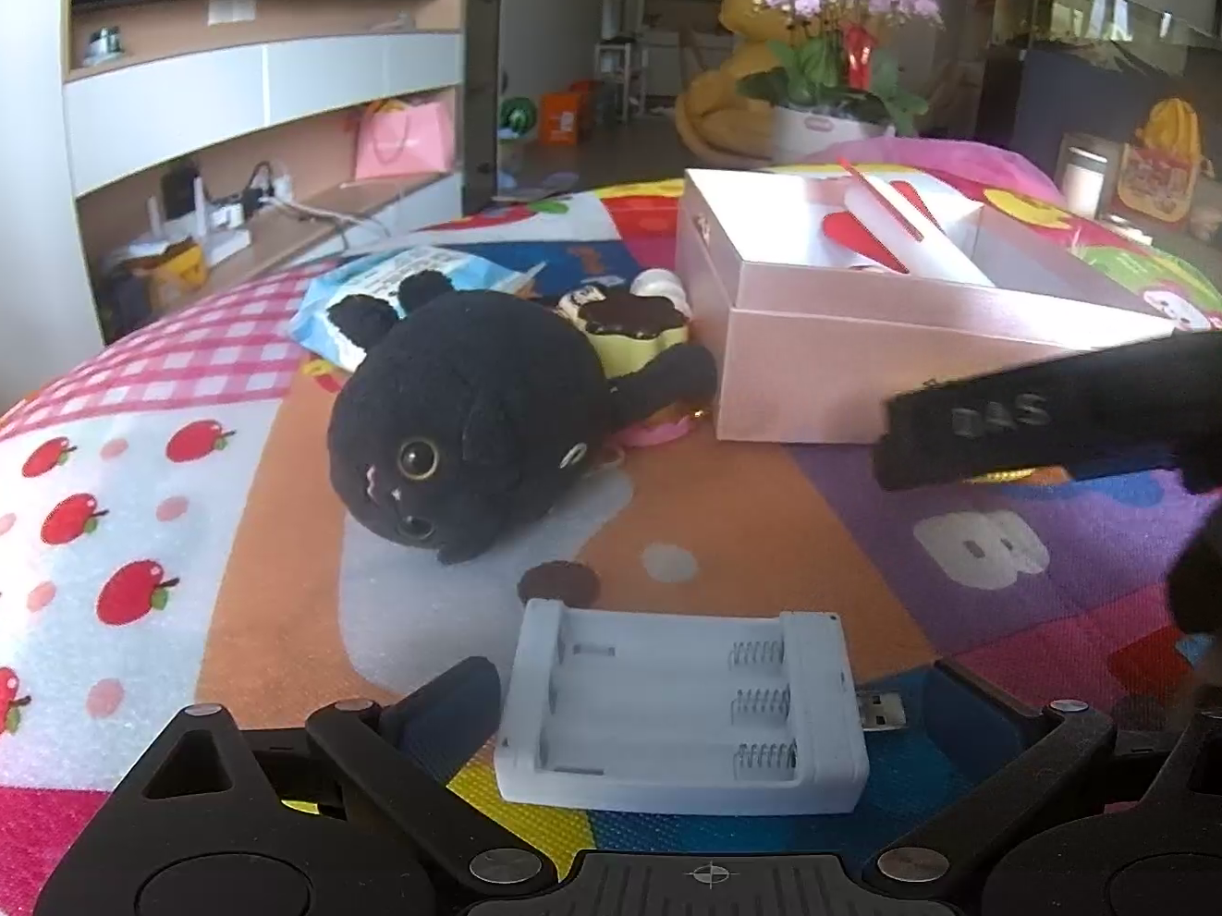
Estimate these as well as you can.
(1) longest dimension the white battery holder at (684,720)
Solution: 70 mm
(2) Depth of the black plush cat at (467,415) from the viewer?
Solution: 156 mm
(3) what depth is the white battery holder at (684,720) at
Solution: 133 mm
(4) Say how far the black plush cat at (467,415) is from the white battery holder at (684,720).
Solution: 86 mm
